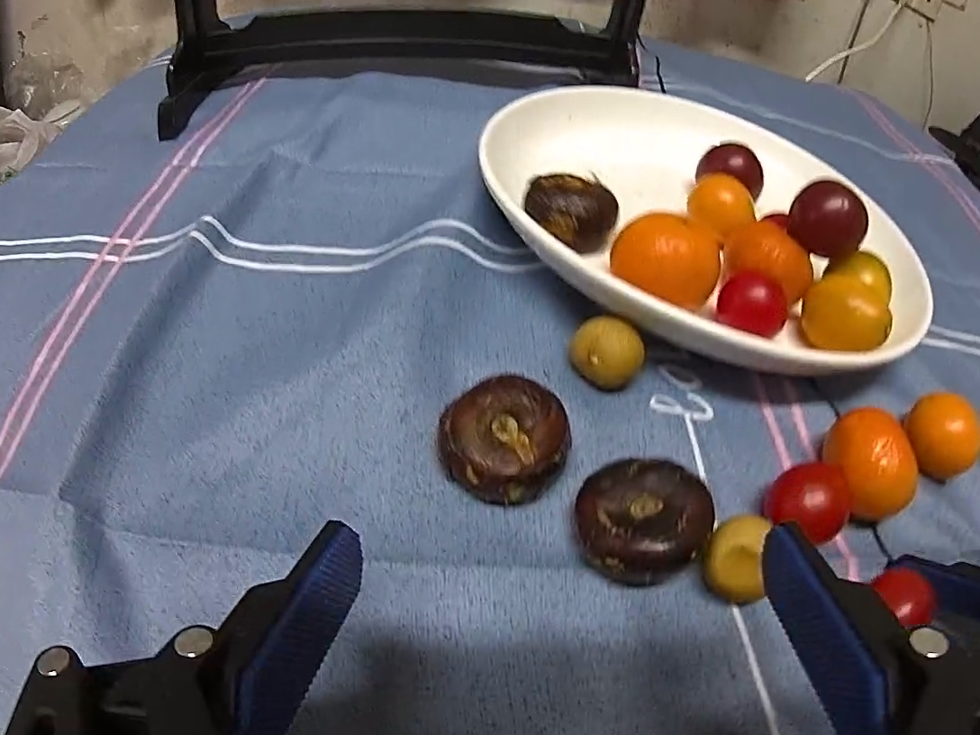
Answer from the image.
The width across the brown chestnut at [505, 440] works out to 41 mm.
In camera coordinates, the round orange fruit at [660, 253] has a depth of 205 mm.
